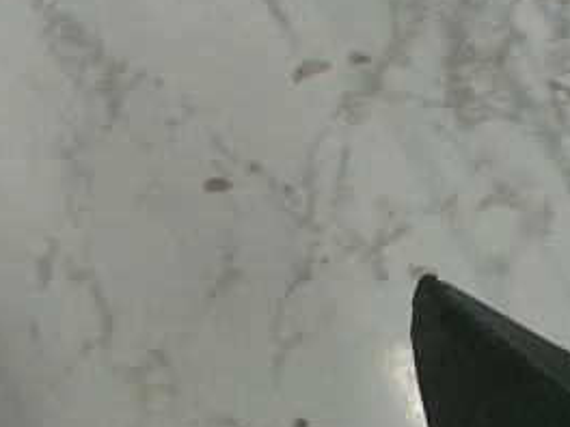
Of the spot at 389,115 and the spot at 439,354, is the latter farther from the camera? Return a boolean. False
please estimate depth for the spot at 145,74
Tell me briefly. It's 330 mm away.
What depth does the camera see the spot at 115,143 at? Tell me briefly. 321 mm.
